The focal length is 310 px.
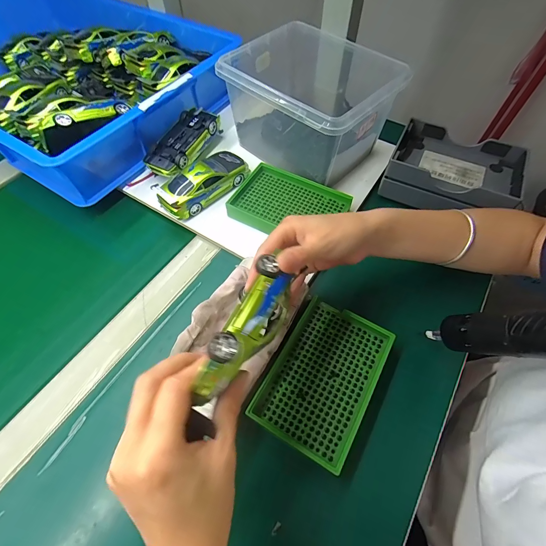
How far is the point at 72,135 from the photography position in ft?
1.28

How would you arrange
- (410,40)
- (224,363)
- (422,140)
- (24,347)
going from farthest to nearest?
1. (410,40)
2. (422,140)
3. (24,347)
4. (224,363)

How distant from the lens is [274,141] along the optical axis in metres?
0.46

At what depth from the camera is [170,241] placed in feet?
1.31

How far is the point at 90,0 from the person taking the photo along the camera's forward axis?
64.4cm

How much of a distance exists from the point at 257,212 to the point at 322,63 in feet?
0.83

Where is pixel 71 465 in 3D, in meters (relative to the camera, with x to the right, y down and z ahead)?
(-0.178, 0.169, 0.270)

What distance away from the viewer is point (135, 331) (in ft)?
1.09

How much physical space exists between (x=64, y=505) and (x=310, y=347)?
248 mm

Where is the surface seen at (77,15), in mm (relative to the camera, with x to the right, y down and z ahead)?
(-434, -572, 681)

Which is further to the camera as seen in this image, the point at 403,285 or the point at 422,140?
the point at 422,140

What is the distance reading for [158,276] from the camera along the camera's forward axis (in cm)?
36.8

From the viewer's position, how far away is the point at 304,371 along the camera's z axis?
0.30 m

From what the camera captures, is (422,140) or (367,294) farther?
(422,140)

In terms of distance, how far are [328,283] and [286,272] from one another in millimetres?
173

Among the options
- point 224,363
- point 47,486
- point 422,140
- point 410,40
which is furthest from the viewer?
point 410,40

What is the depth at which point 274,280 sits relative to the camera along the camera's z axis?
0.754ft

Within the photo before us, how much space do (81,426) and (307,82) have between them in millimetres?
541

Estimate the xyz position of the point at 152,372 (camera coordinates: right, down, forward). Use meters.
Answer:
(-0.072, 0.060, 0.183)

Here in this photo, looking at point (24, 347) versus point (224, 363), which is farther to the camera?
point (24, 347)

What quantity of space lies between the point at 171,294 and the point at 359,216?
0.23 metres

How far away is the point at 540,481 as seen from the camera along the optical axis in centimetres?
21.4

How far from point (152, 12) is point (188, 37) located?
3.52 inches
